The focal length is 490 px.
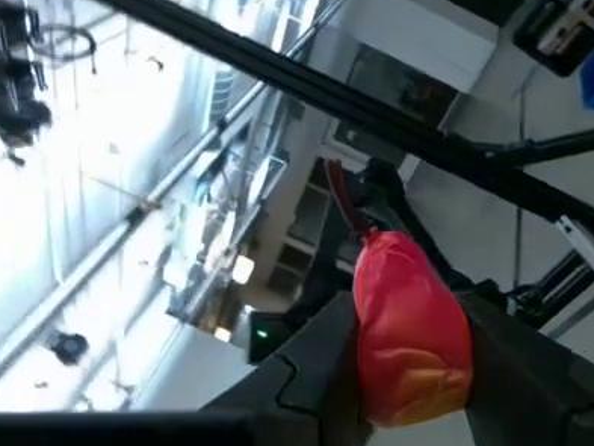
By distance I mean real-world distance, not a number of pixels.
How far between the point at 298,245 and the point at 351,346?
5.07m

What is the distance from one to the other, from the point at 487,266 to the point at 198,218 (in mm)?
2904

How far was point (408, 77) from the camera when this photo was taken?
5.25 m

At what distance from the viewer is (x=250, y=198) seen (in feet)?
16.98

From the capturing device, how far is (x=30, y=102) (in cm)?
263.1

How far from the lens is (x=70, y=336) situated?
3851 mm

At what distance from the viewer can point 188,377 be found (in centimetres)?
503.5

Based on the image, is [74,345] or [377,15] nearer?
[74,345]

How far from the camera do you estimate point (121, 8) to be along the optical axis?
635mm

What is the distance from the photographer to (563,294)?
27.68 inches

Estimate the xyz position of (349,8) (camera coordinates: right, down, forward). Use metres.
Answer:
(0.578, -2.295, 5.191)

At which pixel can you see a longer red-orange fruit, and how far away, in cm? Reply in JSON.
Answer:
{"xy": [407, 330], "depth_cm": 8.7}

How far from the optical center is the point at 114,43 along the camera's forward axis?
3.14 metres

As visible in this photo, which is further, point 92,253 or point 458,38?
point 458,38

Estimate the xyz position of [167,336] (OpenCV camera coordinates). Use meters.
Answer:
(-1.249, 1.111, 4.928)

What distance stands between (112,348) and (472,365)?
4.94 m

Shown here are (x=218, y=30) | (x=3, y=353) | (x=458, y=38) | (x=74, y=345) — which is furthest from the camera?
(x=458, y=38)

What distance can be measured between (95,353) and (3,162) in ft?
7.07
